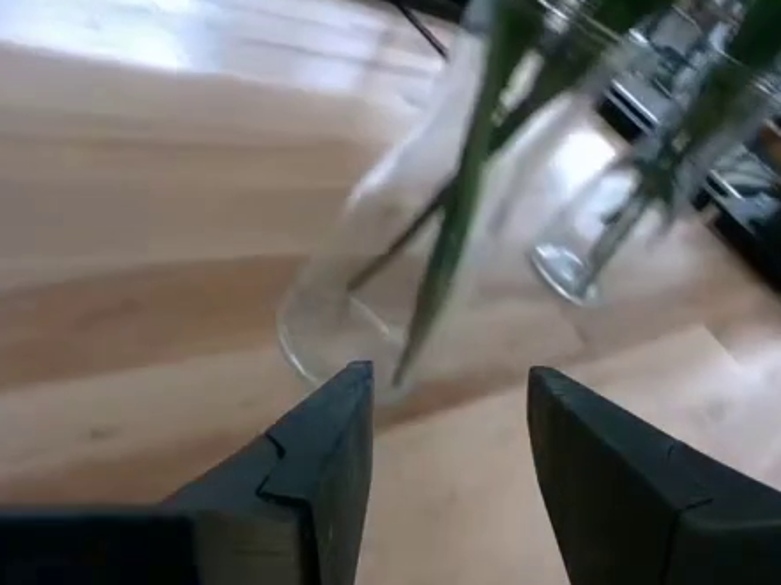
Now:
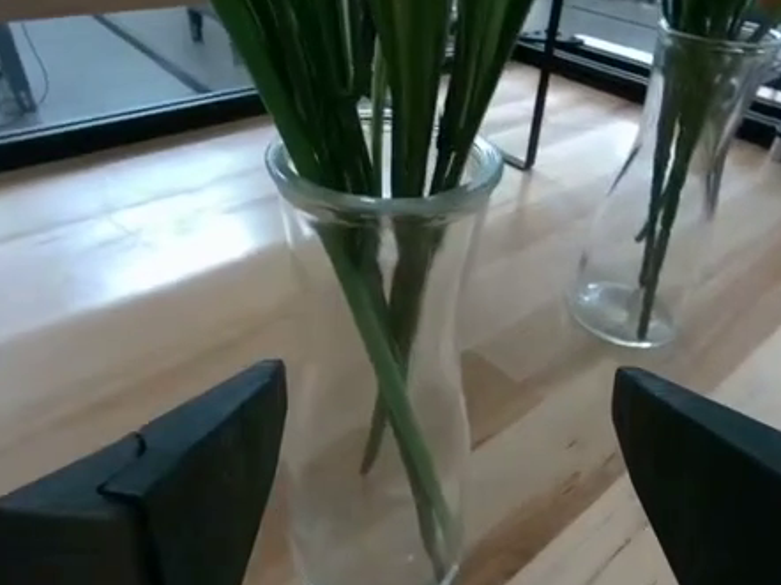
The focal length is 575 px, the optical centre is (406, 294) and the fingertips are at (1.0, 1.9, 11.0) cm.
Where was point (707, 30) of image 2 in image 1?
[753, 59]
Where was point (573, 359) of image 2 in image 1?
[525, 289]
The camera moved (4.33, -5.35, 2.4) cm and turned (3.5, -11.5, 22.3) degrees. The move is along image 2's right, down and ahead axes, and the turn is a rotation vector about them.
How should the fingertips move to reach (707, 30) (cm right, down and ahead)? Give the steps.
Match in image 1: (753, 59)
Lens distortion: small
With the camera's turn undone = (753, 59) rotated by (-3.5, 11.5, -22.3) degrees = (787, -78)
Parallax in y = -78 - 30 = -108 px
Pixels from centre = -78 - 294 = -372 px
Depth = (focal length · move down - pixels from centre · move ahead) / parallax = (575 · (-5.35) - (-372) · 2.4) / (-108) = (-3076.25 - (-892.8)) / (-108) = -2183.45 / (-108) = 20.2 cm
Right of the camera ≈ 10.7 cm
Down from the camera ≈ -9.4 cm
From the fingertips = (right, down, depth) - fingertips = (10.7, -9.4, 20.2) - (1.0, 1.9, 11.0) = (9.7, -11.3, 9.2) cm
Is that point where the fingertips would close? no
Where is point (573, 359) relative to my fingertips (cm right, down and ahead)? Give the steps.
Match in image 1: (525, 289)
Lens distortion: small
With the camera's turn undone = (525, 289) rotated by (-3.5, 11.5, -22.3) degrees = (644, 253)
Parallax in y = 253 - 359 = -106 px
Pixels from centre = 253 - 294 = -41 px
Depth = (focal length · move down - pixels from centre · move ahead) / parallax = (575 · (-5.35) - (-41) · 2.4) / (-106) = (-3076.25 - (-98.4)) / (-106) = -2977.85 / (-106) = 28.1 cm
Right of the camera = (x - centre x) · depth / focal length = (573 - 406) · 28.1 / 575 = 8.2 cm
Down from the camera = (y - centre y) · depth / focal length = (359 - 294) · 28.1 / 575 = 3.2 cm
From the fingertips = (right, down, depth) - fingertips = (8.2, 3.2, 28.1) - (1.0, 1.9, 11.0) = (7.2, 1.3, 17.1) cm
Is that point where the fingertips would close? no
